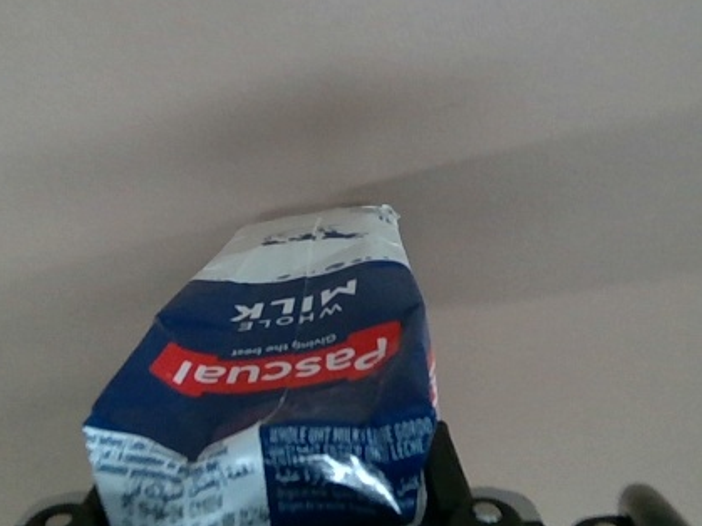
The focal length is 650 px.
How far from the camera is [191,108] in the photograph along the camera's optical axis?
1.087ft

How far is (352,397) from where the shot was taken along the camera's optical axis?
119 millimetres

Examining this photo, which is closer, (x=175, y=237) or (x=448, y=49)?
(x=448, y=49)

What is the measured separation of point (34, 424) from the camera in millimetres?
414

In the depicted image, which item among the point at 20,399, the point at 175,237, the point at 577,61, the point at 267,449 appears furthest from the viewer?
the point at 20,399

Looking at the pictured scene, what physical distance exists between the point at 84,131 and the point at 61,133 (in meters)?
0.013

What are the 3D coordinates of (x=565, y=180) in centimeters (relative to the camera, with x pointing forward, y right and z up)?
(33.4, 11.0, 4.3)

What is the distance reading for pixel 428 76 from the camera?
319 mm

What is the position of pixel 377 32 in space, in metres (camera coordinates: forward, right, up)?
(0.312, 0.013, 0.113)

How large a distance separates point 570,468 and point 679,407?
2.83 inches

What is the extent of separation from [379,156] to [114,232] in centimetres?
15.5

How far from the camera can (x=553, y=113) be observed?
1.056ft

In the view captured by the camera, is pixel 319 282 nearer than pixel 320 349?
No

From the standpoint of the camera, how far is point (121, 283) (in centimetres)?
37.2

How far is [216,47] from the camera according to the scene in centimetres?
31.9

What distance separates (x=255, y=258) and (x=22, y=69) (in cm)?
20.1

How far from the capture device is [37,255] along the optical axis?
369mm
